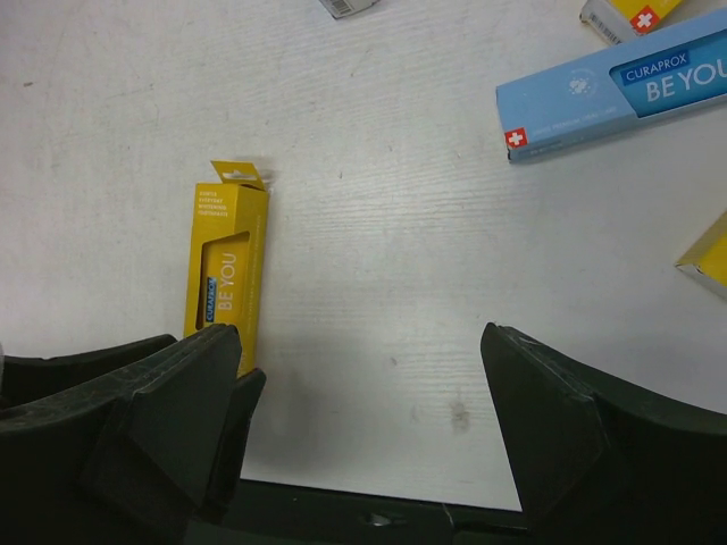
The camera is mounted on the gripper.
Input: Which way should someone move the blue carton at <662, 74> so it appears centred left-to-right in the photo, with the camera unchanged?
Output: Left
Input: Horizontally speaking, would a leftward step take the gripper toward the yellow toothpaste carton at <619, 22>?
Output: No
